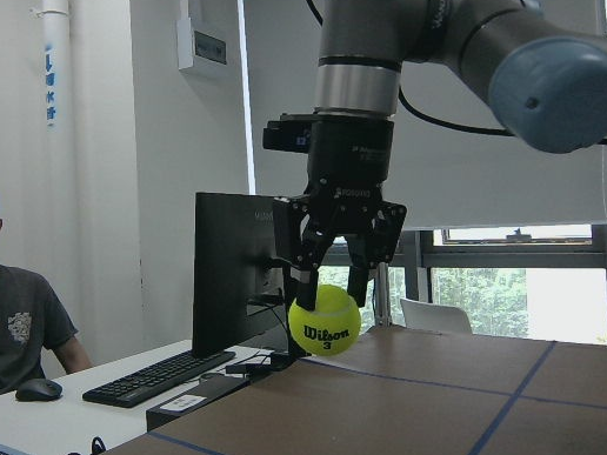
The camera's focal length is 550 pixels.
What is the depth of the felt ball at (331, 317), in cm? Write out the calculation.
Real size ~ 7.1 cm
Endpoints: (295, 341), (355, 302)
Size in the image = sqrt((355 - 295)**2 + (341 - 302)**2) = 72 px
Distance from the camera = focal length * real size / size in the image = 550 * 7.1 / 72 = 54.2 cm
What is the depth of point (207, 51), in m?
2.690
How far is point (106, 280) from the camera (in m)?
2.416
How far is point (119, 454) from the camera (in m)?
0.694
